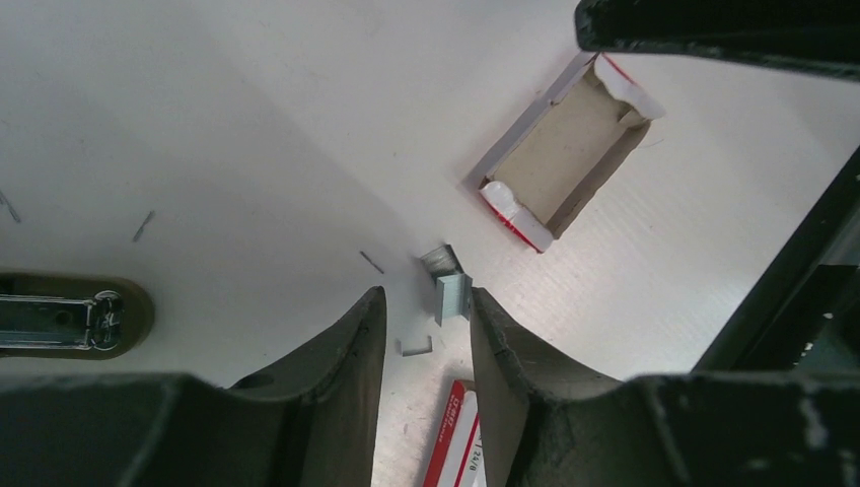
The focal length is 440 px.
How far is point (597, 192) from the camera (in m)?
0.188
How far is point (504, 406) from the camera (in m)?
0.073
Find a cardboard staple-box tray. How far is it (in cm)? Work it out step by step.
Pixel: (568, 142)
Endpoints: (502, 220), (625, 74)
Span in pixels = √((625 − 502)² + (220 − 74)²) = 191 px
Real span ≈ 8.1 cm
Depth = focal length × real span ÷ span in pixels = 440 × 8.1 ÷ 191 = 18.7 cm
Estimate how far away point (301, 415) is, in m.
0.050
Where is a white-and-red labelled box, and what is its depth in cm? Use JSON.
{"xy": [455, 469], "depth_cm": 16.2}
